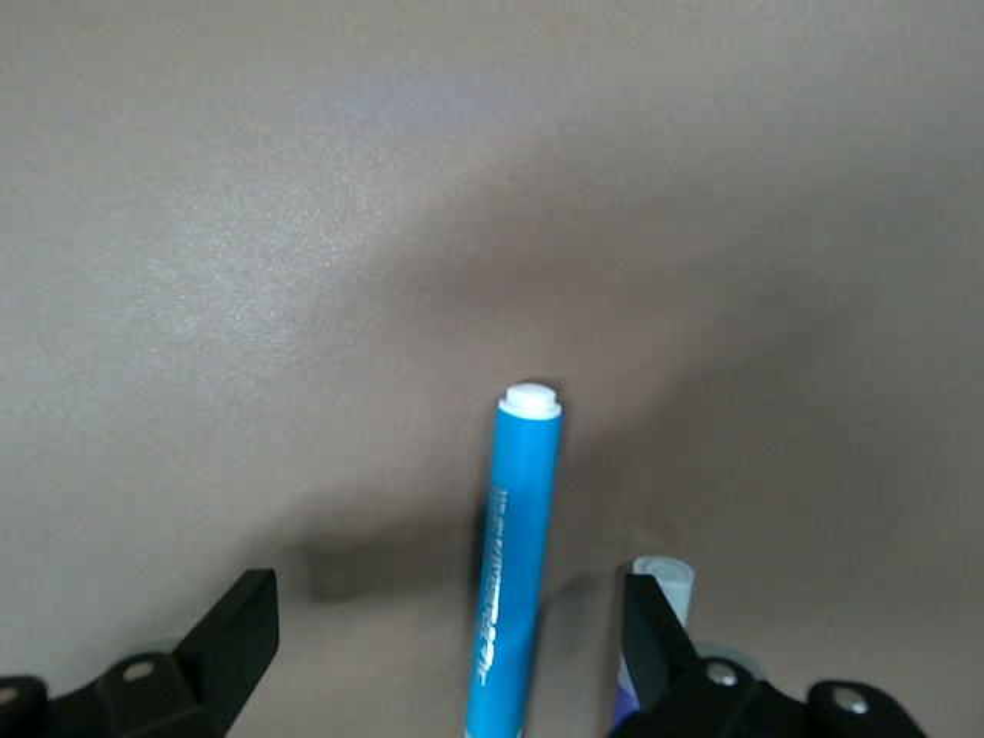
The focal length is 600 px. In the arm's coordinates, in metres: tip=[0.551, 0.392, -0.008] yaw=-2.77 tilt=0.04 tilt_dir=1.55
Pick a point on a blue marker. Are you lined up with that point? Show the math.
Blue marker: pixel (515, 561)
Where the gripper would land: (456, 587)
Offset right in the picture ≈ 0.016 m
Offset up in the picture ≈ 0.013 m
Picture right, in the arm's axes = (cos(yaw), sin(yaw)) = (cos(-2.77), sin(-2.77)) = (-0.932, -0.363)
Picture up, in the arm's axes = (-sin(yaw), cos(yaw)) = (0.363, -0.932)
Move = offset right * picture right + offset up * picture up = 0.016 * (-0.932, -0.363) + 0.013 * (0.363, -0.932) = (-0.010, -0.018) m
New position = tip + move = (0.551, 0.392) + (-0.010, -0.018) = (0.541, 0.374) m
Length of the move = sqrt((-0.010)^2 + (-0.018)^2) = 0.021 m
Lined up (within 0.02 m)? 0.021 >= 0.02, so no
